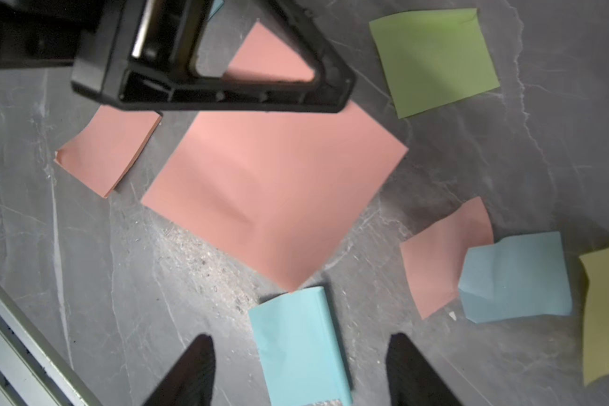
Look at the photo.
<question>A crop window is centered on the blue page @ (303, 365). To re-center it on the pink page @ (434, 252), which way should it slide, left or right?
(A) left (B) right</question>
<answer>B</answer>
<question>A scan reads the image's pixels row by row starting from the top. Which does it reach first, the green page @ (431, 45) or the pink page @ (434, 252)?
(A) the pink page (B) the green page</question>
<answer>B</answer>
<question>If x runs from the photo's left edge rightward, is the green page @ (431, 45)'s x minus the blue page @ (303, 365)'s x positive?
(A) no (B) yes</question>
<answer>B</answer>
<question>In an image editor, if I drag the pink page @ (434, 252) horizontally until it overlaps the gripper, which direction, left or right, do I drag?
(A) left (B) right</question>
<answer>A</answer>
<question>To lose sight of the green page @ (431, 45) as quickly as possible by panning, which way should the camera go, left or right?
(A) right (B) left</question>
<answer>B</answer>
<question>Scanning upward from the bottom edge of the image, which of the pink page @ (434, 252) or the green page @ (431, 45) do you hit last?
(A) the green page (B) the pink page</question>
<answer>A</answer>
